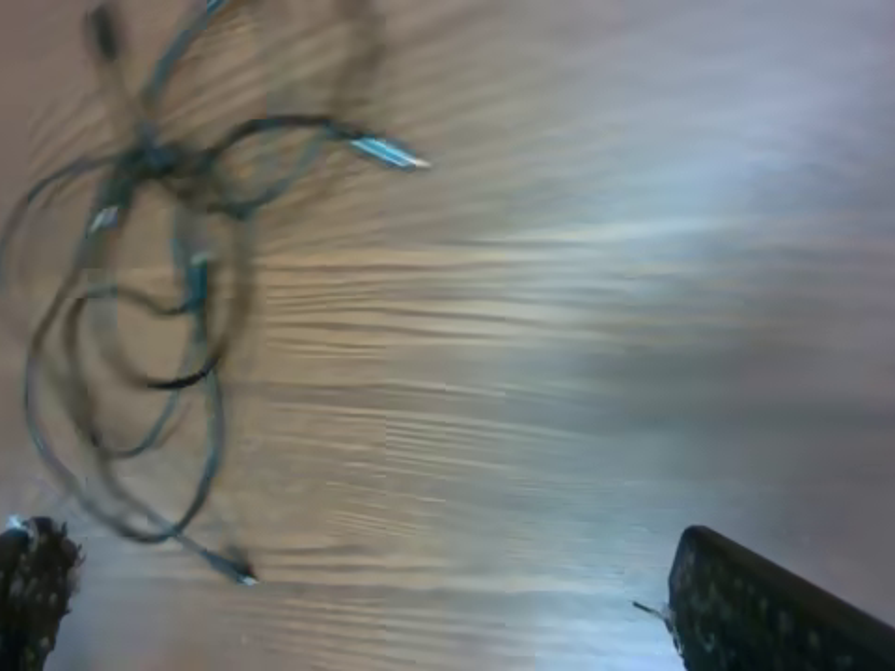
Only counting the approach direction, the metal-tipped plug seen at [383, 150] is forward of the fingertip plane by 23.7 cm.
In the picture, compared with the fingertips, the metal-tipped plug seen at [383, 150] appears higher.
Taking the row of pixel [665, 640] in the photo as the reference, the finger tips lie above it.
